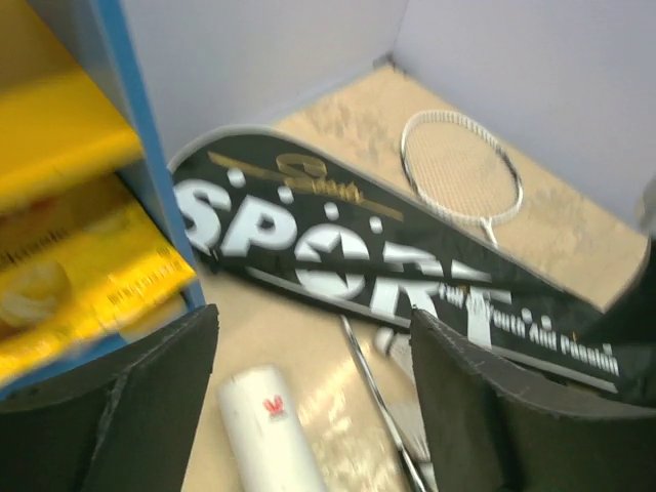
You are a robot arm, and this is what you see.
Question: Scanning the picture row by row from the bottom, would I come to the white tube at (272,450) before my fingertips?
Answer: yes

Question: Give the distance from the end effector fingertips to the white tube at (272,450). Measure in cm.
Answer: 24.4

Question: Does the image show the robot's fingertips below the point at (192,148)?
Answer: yes

